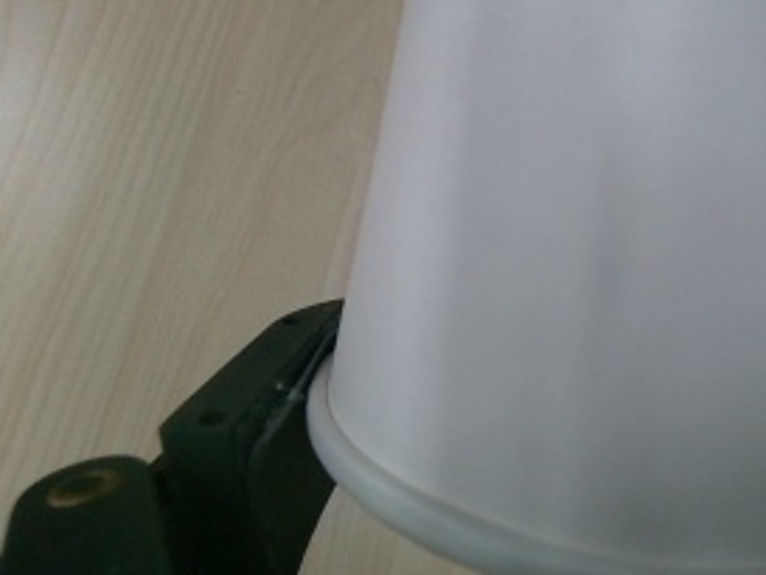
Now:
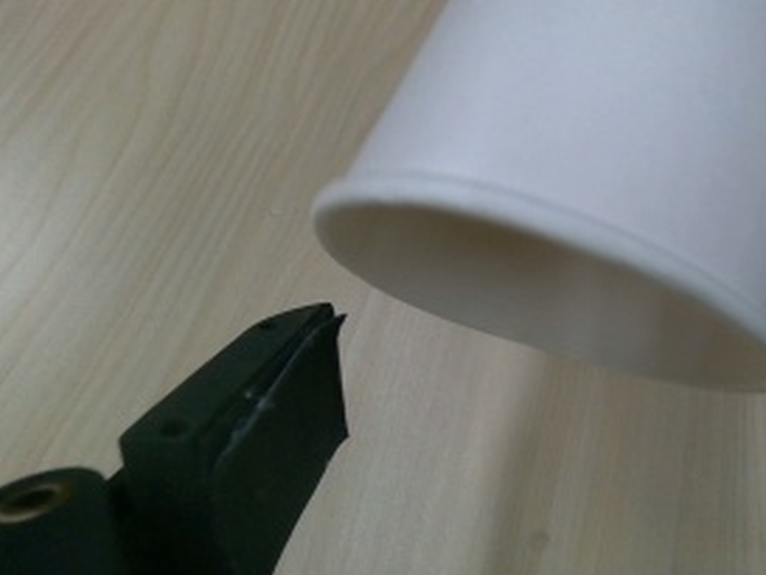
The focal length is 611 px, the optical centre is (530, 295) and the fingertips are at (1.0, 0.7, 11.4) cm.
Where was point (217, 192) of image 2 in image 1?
[176, 67]
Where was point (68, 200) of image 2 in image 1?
[14, 83]
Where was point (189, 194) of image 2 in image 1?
[146, 71]
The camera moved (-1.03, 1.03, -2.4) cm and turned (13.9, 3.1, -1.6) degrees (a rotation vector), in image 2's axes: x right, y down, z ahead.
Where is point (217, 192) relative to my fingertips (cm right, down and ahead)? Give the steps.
In image 1: (176, 67)
Lens distortion: small
With the camera's turn undone = (176, 67) rotated by (-13.9, -3.1, 1.6) degrees = (158, 210)
Disparity in x = 158 - 217 = -59 px
Pixels from centre = 158 - 530 = -372 px
Depth = (focal length * move right - pixels from centre * move ahead) / disparity = (611 * (-1.03) - (-372) * (-2.4)) / (-59) = (-629.33 - 892.8) / (-59) = -1522.13 / (-59) = 25.8 cm
Right of the camera = (x - centre x) * depth / focal length = (217 - 530) * 25.8 / 611 = -13.2 cm
Down from the camera = (y - centre y) * depth / focal length = (192 - 295) * 25.8 / 611 = -4.3 cm
Offset = (right, down, depth) - fingertips = (-13.2, -4.3, 25.8) - (1.0, 0.7, 11.4) = (-14.2, -5.0, 14.4) cm
Would the fingertips close on that exact spot? no
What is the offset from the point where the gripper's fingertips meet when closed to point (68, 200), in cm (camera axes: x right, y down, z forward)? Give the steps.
In image 1: (14, 83)
Lens distortion: small
With the camera's turn undone = (14, 83) rotated by (-13.9, -3.1, 1.6) degrees = (-10, 219)
Disparity in x = -10 - 68 = -78 px
Pixels from centre = -10 - 530 = -540 px
Depth = (focal length * move right - pixels from centre * move ahead) / disparity = (611 * (-1.03) - (-540) * (-2.4)) / (-78) = (-629.33 - 1296) / (-78) = -1925.33 / (-78) = 24.7 cm
Right of the camera ~ -18.9 cm
Down from the camera ~ -3.9 cm
Offset = (right, down, depth) - fingertips = (-18.9, -3.9, 24.7) - (1.0, 0.7, 11.4) = (-19.9, -4.6, 13.3) cm
Would the fingertips close on that exact spot? no
